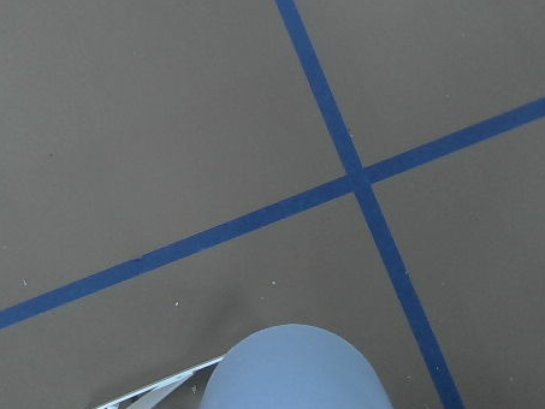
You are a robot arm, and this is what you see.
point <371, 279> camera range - 299 mm
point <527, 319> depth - 291 mm
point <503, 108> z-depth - 300 mm
